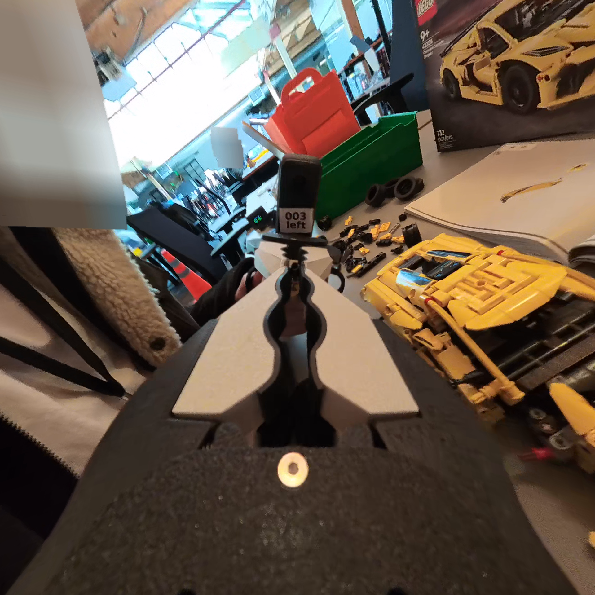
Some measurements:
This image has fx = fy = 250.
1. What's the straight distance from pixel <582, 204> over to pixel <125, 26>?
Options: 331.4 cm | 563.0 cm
563.0 cm
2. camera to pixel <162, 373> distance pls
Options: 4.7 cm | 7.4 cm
7.4 cm
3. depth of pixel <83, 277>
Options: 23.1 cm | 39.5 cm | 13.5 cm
23.1 cm
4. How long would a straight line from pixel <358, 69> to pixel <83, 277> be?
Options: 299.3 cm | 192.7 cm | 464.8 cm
464.8 cm
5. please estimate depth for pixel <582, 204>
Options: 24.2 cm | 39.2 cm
24.2 cm
